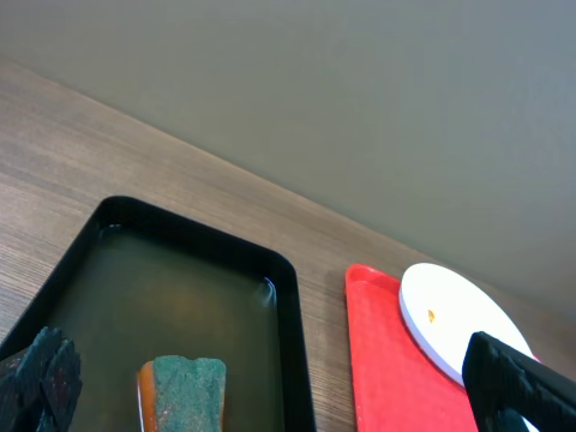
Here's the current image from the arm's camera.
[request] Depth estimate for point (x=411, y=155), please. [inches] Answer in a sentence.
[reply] Point (x=411, y=155) sits about 23.8 inches away.
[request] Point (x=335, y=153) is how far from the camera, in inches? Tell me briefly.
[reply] Roughly 23.7 inches.
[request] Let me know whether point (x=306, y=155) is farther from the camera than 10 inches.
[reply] yes
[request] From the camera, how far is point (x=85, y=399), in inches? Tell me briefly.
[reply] Roughly 8.8 inches from the viewpoint.
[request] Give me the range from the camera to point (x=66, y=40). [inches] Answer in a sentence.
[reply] Its depth is about 20.3 inches.
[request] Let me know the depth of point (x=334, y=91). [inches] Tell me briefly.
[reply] Estimated at 21.8 inches.
